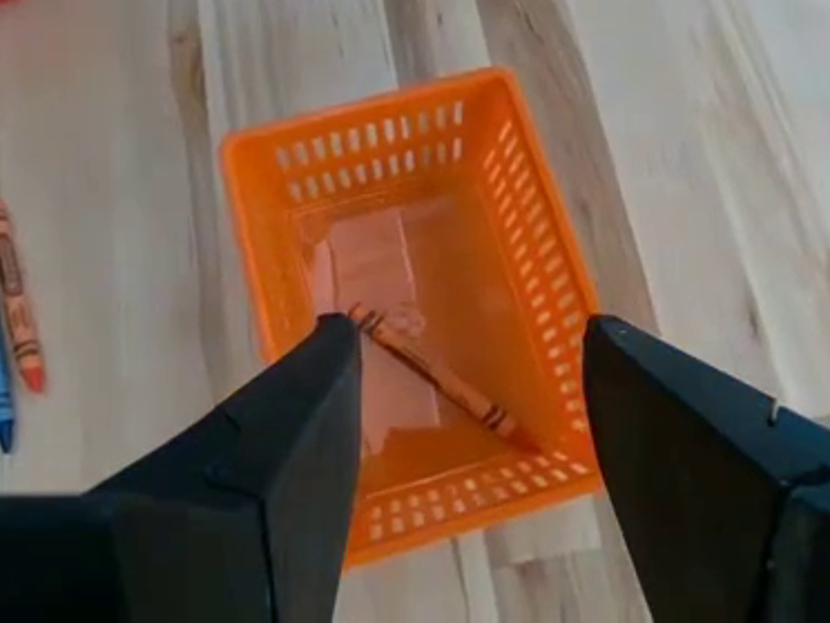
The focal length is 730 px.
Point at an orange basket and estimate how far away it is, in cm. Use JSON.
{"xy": [268, 186], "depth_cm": 28.7}
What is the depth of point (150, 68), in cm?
33.6
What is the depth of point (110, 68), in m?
0.34
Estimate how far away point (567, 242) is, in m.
0.25
